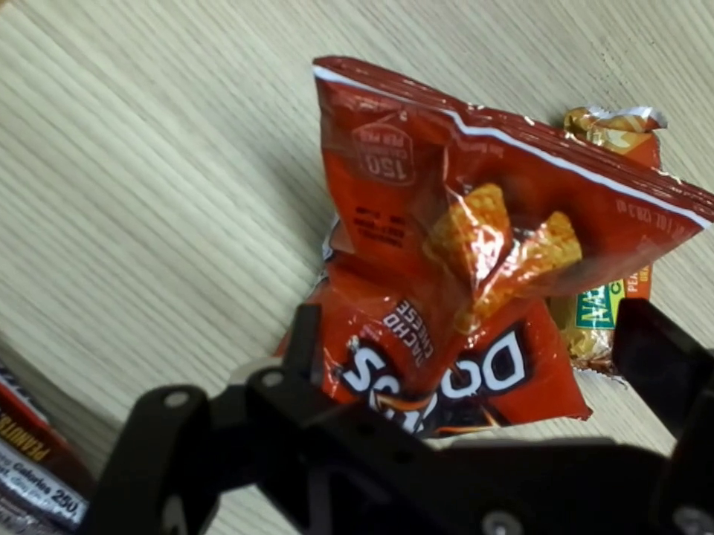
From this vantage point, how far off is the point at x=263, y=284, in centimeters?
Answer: 22.2 centimeters.
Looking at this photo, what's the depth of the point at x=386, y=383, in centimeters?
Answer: 18.1 centimeters.
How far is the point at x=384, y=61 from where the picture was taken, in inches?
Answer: 9.0 inches.
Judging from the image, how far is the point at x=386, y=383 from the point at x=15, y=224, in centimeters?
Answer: 14.6 centimeters.
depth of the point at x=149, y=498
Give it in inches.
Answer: 3.2 inches.
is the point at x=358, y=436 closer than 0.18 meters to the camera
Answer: Yes.
